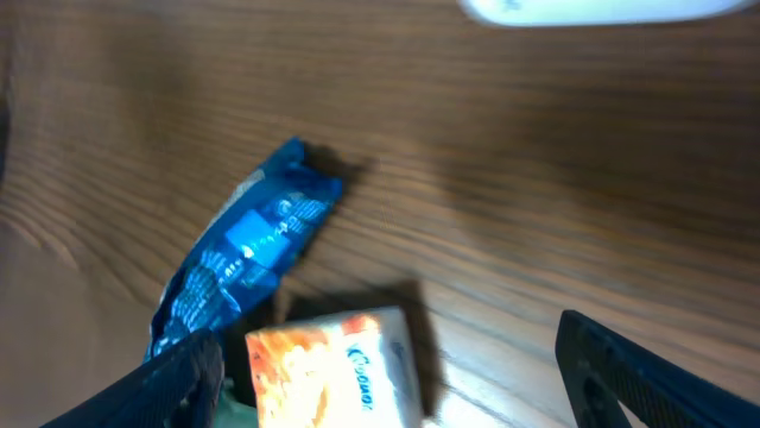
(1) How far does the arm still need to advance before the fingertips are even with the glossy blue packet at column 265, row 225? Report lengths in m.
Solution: About 0.073 meters.
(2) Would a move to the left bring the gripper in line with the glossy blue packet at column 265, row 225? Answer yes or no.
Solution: Yes.
